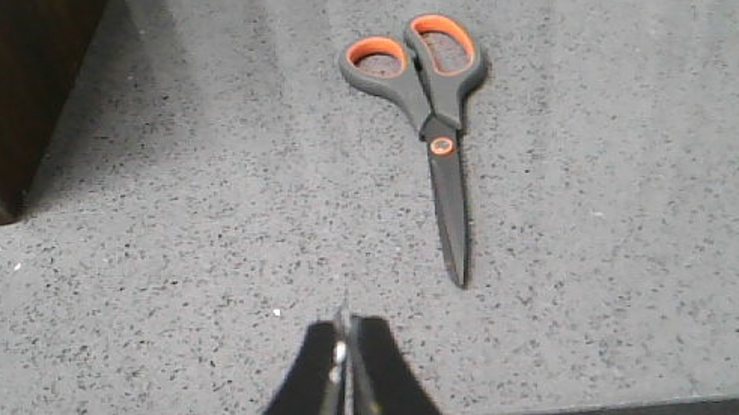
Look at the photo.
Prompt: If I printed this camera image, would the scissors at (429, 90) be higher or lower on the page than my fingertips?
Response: higher

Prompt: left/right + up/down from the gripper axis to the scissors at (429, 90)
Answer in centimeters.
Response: right 4.7 centimeters, then down 2.6 centimeters

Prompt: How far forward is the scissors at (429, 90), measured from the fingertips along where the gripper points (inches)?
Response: approximately 11.1 inches

